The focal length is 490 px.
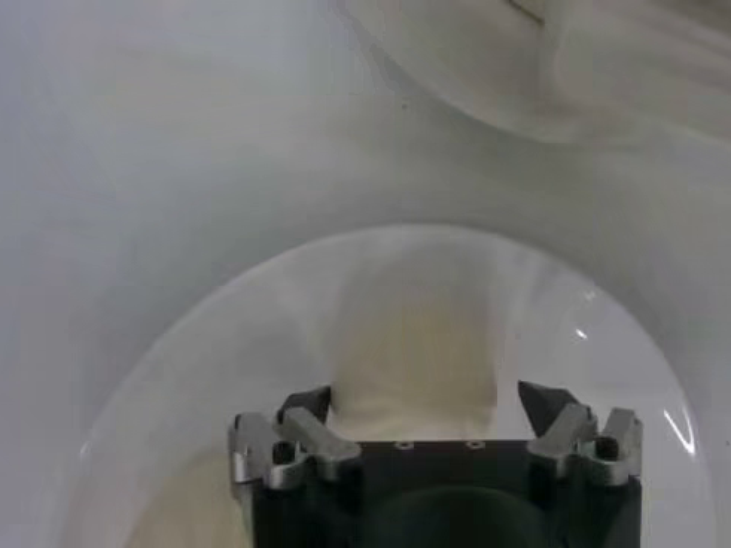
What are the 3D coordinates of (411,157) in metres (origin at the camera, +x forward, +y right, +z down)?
(0.250, 0.024, -0.059)

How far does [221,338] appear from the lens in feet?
0.719

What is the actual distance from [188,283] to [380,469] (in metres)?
0.135

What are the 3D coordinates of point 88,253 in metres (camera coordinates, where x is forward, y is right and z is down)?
(0.231, -0.124, -0.009)

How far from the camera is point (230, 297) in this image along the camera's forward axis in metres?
0.214

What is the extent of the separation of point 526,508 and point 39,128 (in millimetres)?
250

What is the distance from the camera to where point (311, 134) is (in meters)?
0.244

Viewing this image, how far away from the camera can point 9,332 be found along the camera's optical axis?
22.6 cm

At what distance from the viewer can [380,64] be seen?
0.818 ft

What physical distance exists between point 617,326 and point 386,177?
0.139 meters

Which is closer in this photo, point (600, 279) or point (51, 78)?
point (51, 78)

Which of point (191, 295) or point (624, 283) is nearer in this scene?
point (191, 295)

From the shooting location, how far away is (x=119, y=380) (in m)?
0.231

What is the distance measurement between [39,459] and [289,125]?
0.188 meters

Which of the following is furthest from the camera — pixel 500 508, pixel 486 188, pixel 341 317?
pixel 486 188

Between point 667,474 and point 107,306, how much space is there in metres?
0.292

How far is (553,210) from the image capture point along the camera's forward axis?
25.9 centimetres

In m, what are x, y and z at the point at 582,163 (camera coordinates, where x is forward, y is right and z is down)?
(0.262, 0.120, -0.061)

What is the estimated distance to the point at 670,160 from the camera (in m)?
0.269

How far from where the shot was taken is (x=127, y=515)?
218 mm

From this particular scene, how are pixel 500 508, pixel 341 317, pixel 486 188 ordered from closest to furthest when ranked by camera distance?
pixel 500 508, pixel 341 317, pixel 486 188

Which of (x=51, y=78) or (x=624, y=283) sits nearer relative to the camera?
(x=51, y=78)

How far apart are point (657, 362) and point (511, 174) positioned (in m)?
0.123
